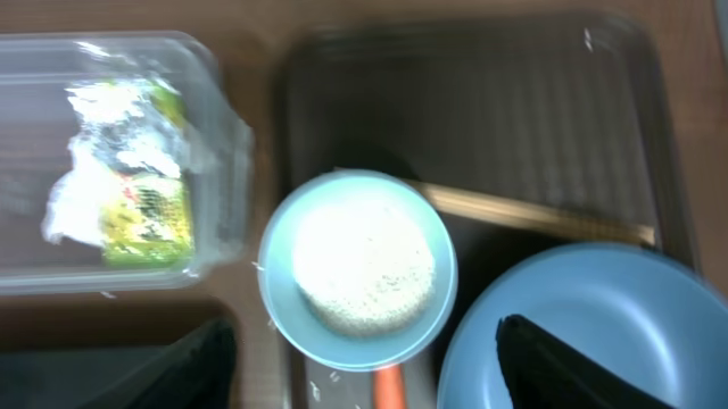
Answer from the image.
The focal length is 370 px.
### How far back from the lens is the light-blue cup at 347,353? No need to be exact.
9 in

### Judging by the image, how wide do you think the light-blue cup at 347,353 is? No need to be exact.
5 in

